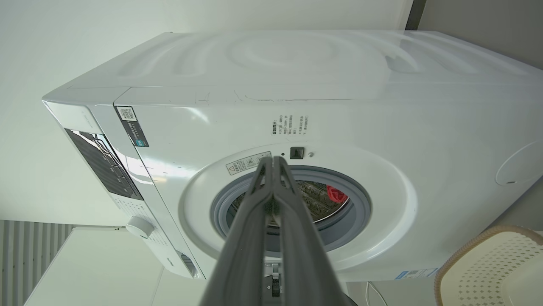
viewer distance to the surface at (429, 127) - 0.283 m
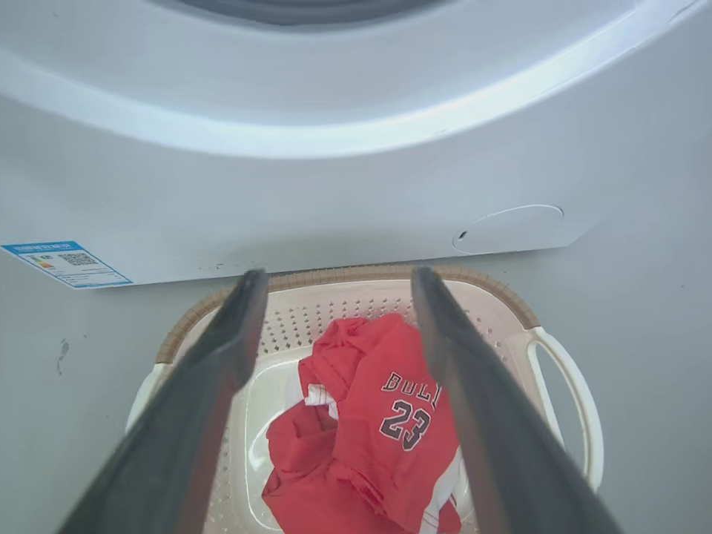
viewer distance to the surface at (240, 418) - 0.387 m
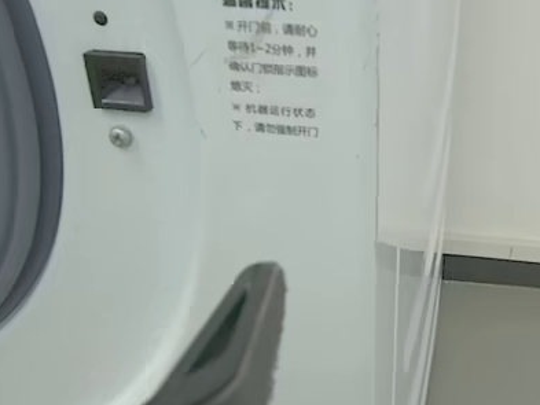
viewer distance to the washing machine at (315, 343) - 0.279 m
